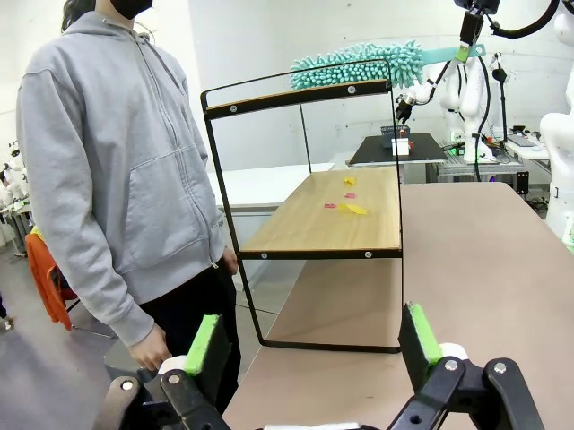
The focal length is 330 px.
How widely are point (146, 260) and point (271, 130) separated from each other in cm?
241.5

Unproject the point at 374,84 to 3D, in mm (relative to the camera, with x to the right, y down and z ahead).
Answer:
(82, -129, 283)

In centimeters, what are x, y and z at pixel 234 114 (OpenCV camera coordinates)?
(-5.8, -11.4, 33.4)

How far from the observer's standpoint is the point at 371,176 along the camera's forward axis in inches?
24.52

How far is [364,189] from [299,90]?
28.2 cm

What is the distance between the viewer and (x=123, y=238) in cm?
56.5

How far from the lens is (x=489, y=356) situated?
34.6 cm

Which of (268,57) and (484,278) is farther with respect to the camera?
(268,57)

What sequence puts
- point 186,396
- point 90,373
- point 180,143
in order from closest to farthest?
1. point 186,396
2. point 180,143
3. point 90,373

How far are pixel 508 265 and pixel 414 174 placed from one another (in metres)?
2.294

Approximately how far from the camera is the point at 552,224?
0.775 meters

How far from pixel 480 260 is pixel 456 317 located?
7.60 inches

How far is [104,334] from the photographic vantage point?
1.809 metres

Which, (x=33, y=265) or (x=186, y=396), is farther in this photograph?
(x=33, y=265)

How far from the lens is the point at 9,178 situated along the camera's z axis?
2965mm

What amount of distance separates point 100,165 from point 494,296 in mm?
720

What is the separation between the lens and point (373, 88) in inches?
11.19

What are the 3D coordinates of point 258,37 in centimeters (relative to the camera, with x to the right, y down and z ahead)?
(-26.2, -164.4, 258.9)

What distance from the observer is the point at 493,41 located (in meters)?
2.524

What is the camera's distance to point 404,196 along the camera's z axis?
0.963 meters

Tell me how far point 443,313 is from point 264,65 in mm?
2767

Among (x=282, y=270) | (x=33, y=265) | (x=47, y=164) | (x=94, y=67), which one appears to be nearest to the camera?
(x=47, y=164)
